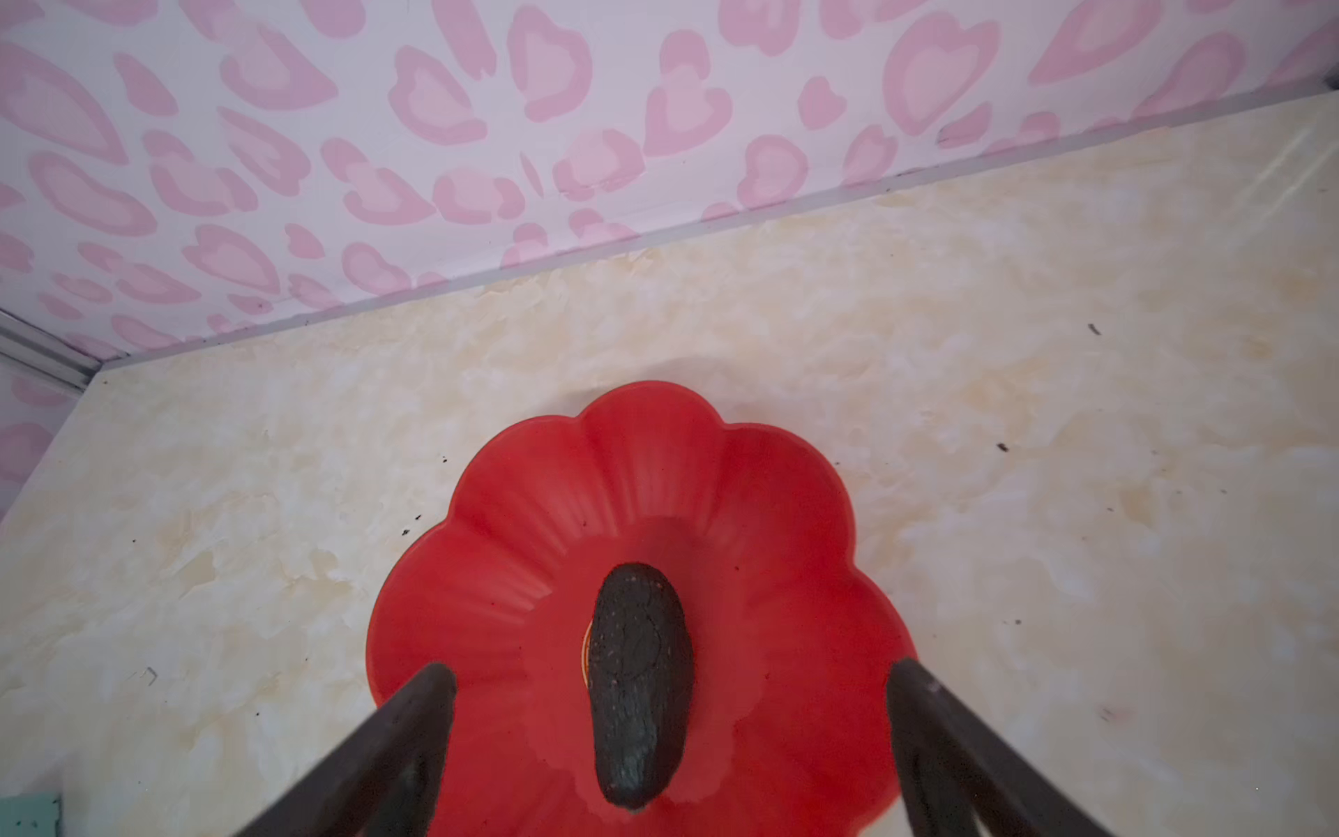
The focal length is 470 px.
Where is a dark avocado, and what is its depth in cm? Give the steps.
Location: (639, 658)
Endpoints: (588, 687), (692, 687)
Size in the image = 692 - 588 = 104 px
Actual size ~ 4.7 cm
Depth = focal length * actual size / size in the image = 470 * 4.7 / 104 = 21.2 cm
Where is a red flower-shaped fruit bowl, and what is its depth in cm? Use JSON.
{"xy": [662, 486], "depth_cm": 27.5}
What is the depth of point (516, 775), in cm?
23.0
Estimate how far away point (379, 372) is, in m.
0.402
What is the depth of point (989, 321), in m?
0.294
